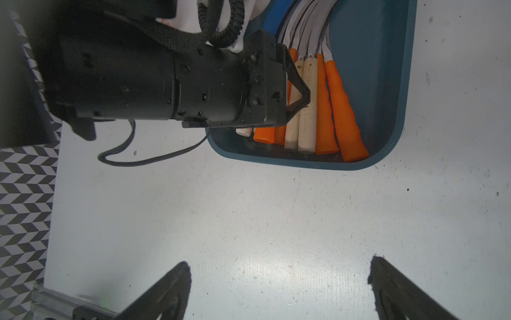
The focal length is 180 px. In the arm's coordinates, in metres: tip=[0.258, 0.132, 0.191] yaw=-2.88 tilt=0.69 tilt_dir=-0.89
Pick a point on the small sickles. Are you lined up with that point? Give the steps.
Small sickles: at (317, 105)
Spot straight below the gripper: (304, 220)
Gap right in the image ~ 0.025 m
Gap up in the image ~ 0.153 m
Image right, in the arm's axes = (cos(yaw), sin(yaw)) = (cos(-2.88), sin(-2.88)) = (-0.966, -0.259)
Image up, in the arm's axes = (-sin(yaw), cos(yaw)) = (0.259, -0.966)
Move = gap right * image right + gap up * image up = 0.025 * (-0.966, -0.259) + 0.153 * (0.259, -0.966) = (0.015, -0.154) m
New position = tip + move = (0.258, 0.132) + (0.015, -0.154) = (0.273, -0.022) m
Length of the move = sqrt(0.015**2 + (-0.154)**2) = 0.155 m
Lined up (within 0.02 m)? 0.155 >= 0.02, so no
